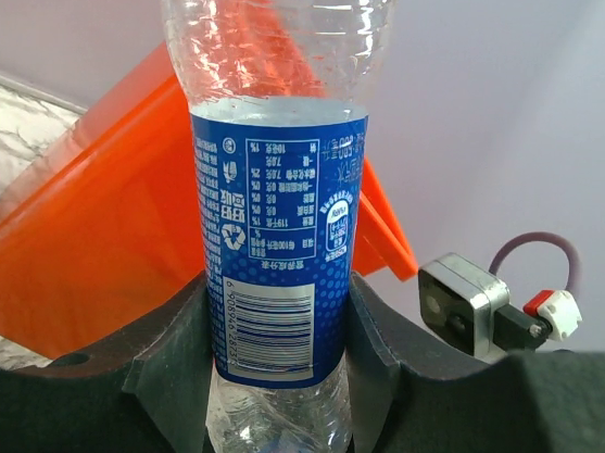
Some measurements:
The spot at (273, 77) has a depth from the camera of 4 in.
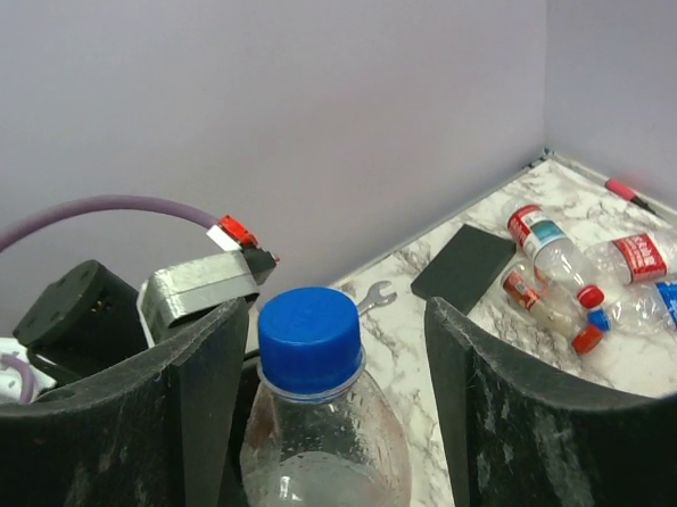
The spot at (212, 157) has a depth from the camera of 24 in.
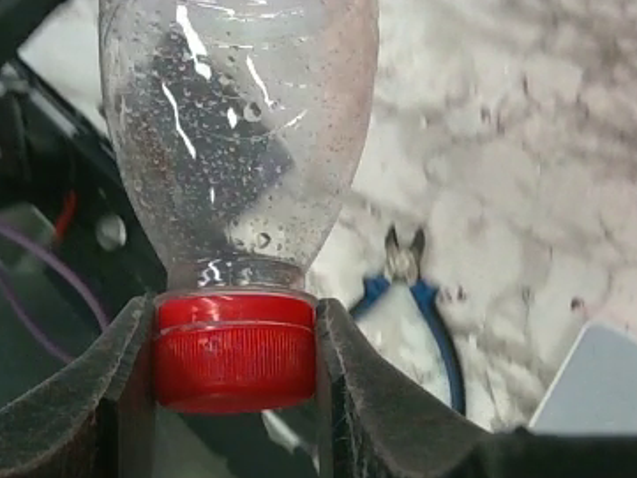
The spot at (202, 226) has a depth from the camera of 5 in.
